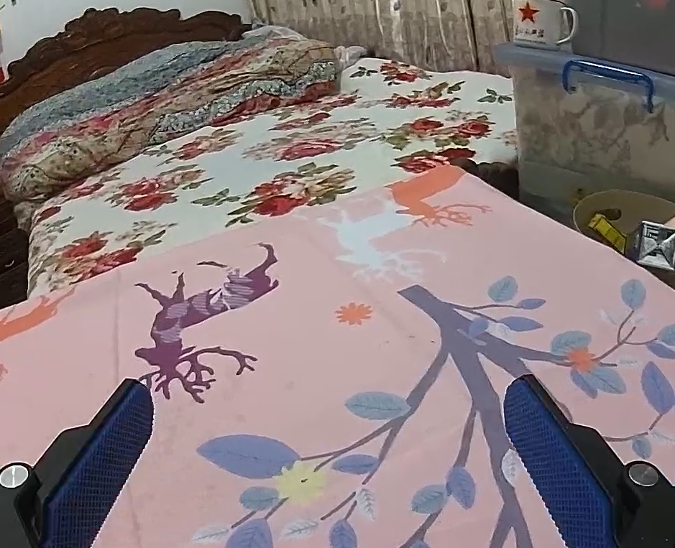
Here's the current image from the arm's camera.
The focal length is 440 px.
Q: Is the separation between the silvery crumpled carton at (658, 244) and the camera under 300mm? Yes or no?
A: no
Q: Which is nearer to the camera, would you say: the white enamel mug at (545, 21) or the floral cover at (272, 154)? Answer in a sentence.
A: The white enamel mug at (545, 21) and the floral cover at (272, 154) differ in depth, and the closer of them is the white enamel mug.
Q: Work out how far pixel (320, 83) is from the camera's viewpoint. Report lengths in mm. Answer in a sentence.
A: Pixel (320, 83) lies at roughly 1547mm from the camera.
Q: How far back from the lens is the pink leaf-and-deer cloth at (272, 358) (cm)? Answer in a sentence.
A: The depth of the pink leaf-and-deer cloth at (272, 358) is 36.8cm.
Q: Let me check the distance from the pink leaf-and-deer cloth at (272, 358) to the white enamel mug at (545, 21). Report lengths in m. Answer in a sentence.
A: The distance from the pink leaf-and-deer cloth at (272, 358) to the white enamel mug at (545, 21) is 0.654m.
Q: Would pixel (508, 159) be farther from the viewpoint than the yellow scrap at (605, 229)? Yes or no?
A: yes
